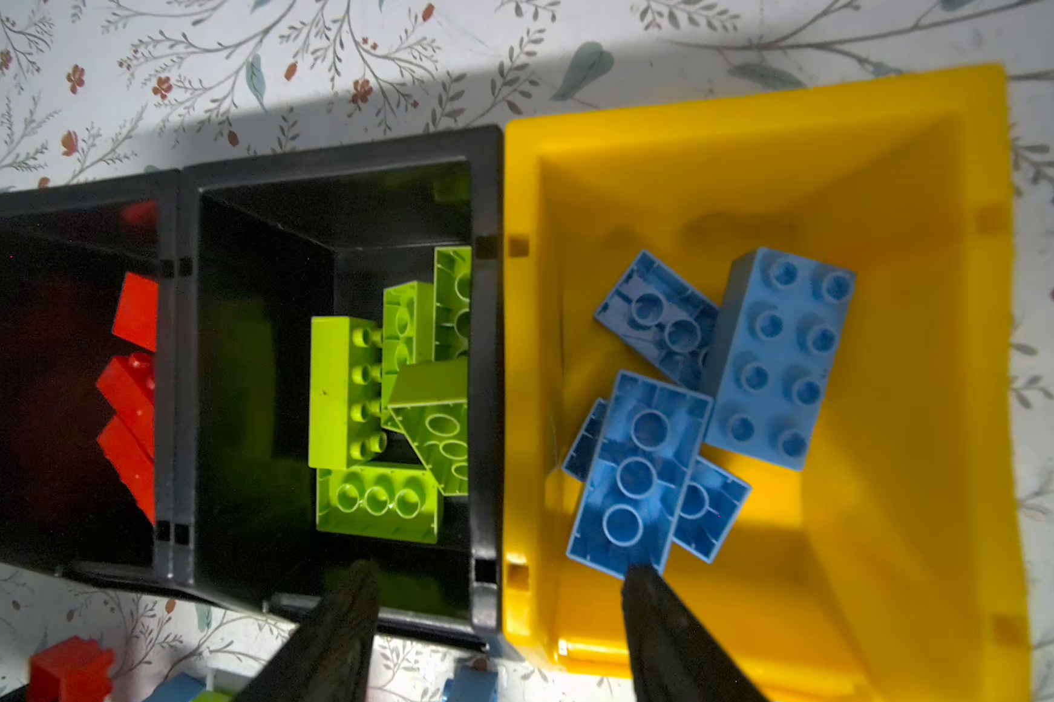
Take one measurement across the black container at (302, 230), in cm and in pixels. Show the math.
Real size ≈ 15.5 cm
Edge pixels: (225, 162), (229, 605)
Size in pixels = sqrt((229 - 225)^2 + (605 - 162)^2) = 443 px
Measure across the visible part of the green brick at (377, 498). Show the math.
Real size ≈ 3.5 cm
Edge pixels: (374, 536), (381, 463)
Size in pixels = sqrt((381 - 374)^2 + (536 - 463)^2) = 73 px
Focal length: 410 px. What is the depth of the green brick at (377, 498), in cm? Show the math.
Depth = focal length * real size / size in pixels = 410 * 3.5 / 73 = 19.7 cm
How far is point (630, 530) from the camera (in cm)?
14.0
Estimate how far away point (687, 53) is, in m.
0.185
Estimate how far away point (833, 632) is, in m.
0.144
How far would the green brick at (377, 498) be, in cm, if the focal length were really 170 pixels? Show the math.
Depth = focal length * real size / size in pixels = 170 * 3.5 / 73 = 8.2 cm
